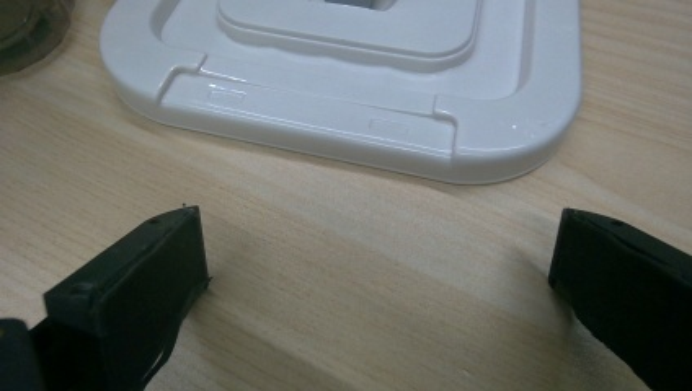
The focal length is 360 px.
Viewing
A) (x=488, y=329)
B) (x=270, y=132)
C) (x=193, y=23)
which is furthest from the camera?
(x=193, y=23)

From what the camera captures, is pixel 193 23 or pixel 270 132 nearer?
pixel 270 132

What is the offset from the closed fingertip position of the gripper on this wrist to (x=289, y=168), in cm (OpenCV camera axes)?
(-2.7, -1.5, 0.1)

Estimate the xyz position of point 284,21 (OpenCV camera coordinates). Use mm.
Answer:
(-22, -63, 128)

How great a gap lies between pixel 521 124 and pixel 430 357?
72 millimetres

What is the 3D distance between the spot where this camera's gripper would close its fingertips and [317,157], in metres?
0.026

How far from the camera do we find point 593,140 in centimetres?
11.8

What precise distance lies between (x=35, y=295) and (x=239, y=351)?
5.9cm

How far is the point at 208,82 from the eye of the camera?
0.116 metres

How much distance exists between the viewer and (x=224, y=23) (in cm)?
13.0

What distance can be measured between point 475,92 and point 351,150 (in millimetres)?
49

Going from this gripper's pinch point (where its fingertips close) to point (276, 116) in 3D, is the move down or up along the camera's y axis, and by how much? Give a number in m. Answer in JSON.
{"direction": "up", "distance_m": 0.031}

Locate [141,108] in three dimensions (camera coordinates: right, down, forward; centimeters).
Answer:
(-6.8, -2.9, 11.8)

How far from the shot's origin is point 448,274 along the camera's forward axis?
0.098 metres

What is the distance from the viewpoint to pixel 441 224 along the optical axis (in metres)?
0.105

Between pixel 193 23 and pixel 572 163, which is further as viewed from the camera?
pixel 193 23

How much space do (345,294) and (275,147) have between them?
53mm

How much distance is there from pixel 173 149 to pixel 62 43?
76 mm

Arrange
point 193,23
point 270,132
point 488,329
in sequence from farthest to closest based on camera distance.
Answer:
point 193,23 → point 270,132 → point 488,329

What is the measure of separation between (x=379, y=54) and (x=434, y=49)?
1.9 cm

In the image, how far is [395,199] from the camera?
10.8 centimetres

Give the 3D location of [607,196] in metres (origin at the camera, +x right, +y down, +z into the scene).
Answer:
(0.081, 0.000, 0.109)

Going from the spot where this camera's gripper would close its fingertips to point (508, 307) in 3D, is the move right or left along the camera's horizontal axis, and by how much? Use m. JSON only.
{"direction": "right", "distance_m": 0.034}

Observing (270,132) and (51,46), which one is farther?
(51,46)

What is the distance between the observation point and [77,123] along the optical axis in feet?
0.403

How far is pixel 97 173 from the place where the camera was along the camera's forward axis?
114 millimetres

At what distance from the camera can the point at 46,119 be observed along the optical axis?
0.406ft
